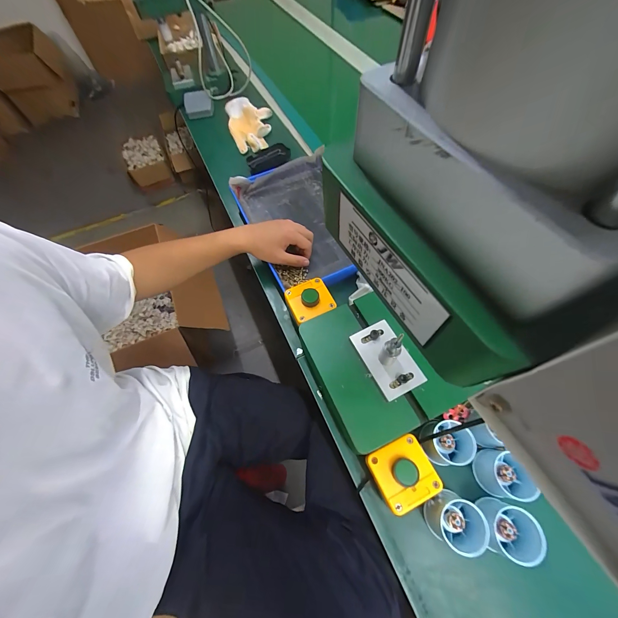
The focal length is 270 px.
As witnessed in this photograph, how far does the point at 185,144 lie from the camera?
5.289 ft

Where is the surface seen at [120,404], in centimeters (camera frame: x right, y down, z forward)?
(-24.3, 12.4, 35.1)

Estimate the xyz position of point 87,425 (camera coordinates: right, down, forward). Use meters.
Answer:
(-0.230, 0.121, 0.282)

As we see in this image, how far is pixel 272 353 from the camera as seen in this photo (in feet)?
4.095

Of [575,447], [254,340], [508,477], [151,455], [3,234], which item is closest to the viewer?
[575,447]

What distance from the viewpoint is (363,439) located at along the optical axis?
334 millimetres

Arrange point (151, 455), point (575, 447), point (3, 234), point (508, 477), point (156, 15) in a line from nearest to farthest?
point (575, 447), point (3, 234), point (508, 477), point (151, 455), point (156, 15)

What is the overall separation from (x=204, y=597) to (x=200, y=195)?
1.901 metres

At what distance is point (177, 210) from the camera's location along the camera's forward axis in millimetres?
1829

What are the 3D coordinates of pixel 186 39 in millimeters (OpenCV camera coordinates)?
(-418, -921, 927)

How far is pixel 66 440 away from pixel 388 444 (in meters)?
0.336

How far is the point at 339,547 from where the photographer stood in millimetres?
364

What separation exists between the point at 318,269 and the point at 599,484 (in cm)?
46.9

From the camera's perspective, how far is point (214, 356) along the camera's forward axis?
108.7 cm

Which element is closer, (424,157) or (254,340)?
(424,157)

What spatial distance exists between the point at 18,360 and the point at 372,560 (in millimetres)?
438

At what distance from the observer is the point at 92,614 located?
0.220 meters

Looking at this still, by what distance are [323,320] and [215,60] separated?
3.082ft

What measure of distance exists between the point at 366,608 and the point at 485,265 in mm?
417

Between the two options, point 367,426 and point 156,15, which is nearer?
point 367,426

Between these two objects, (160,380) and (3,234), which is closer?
(3,234)

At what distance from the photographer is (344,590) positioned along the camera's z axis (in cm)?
32.8

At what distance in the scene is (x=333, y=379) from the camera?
36.6cm
